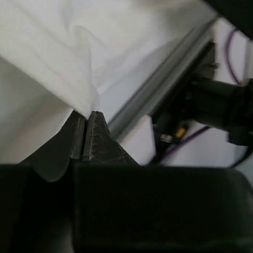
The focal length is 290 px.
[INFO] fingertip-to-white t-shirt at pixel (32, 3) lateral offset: Left: 1.3 inches.
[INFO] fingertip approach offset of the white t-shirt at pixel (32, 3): 2.3 inches.
